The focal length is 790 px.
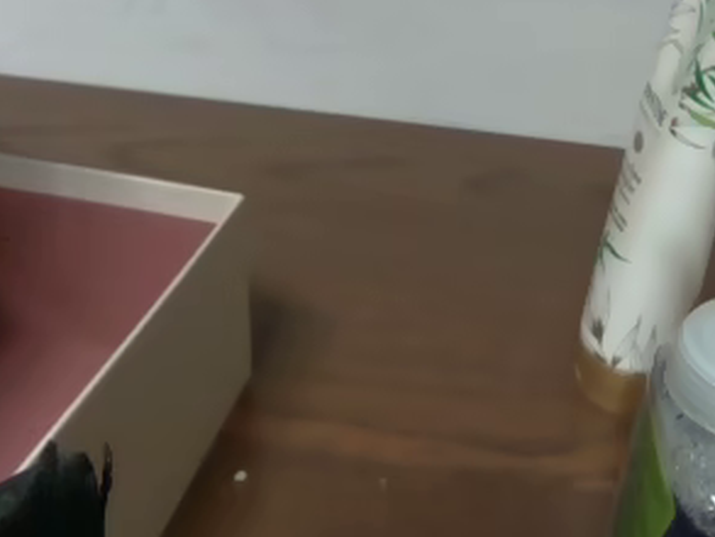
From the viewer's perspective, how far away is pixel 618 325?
325 mm

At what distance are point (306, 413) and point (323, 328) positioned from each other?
5.9cm

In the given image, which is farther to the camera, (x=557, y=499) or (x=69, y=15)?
(x=69, y=15)

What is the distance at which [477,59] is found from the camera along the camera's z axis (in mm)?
567

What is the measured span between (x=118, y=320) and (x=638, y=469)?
24.1 cm

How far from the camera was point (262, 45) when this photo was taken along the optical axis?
594mm

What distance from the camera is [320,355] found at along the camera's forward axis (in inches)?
15.03

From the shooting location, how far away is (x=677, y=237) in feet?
0.957

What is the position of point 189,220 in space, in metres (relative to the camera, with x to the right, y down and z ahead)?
(-0.064, -0.019, 0.327)

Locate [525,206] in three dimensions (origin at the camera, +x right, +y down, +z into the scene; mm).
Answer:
(110, -40, 505)

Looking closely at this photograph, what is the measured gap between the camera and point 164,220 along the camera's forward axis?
33.0cm

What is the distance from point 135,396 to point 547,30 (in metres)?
0.410

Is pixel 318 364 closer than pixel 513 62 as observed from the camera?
Yes

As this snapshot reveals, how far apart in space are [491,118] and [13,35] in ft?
1.185

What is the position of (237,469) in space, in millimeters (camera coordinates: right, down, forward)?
(-45, 78, 325)

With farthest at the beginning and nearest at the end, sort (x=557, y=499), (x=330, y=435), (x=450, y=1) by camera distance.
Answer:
(x=450, y=1) > (x=330, y=435) > (x=557, y=499)

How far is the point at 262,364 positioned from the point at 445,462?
100 millimetres

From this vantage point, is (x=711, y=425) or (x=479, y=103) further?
(x=479, y=103)

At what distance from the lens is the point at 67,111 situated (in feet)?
1.967

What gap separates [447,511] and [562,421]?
72mm

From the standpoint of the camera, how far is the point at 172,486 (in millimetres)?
293

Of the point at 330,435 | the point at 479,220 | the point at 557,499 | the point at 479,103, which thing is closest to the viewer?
the point at 557,499

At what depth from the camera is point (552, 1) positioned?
0.533 meters
